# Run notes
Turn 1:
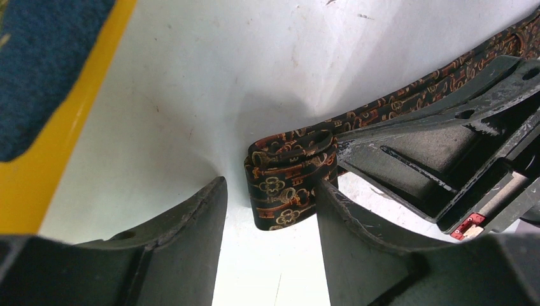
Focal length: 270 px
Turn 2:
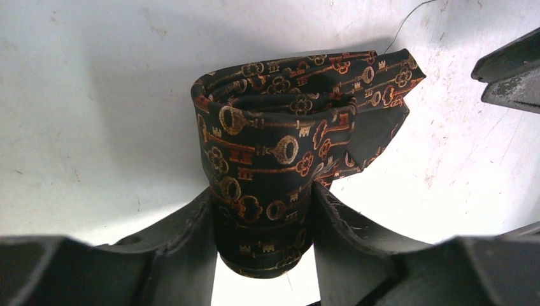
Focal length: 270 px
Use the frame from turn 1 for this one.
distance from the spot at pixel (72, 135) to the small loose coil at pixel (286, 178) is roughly 9.7 cm
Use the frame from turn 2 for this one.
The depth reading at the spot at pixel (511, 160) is 29.6 cm.
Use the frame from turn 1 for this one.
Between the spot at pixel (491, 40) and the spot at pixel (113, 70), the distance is 36.6 cm.
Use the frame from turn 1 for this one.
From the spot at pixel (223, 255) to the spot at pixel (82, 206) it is 8.3 cm.
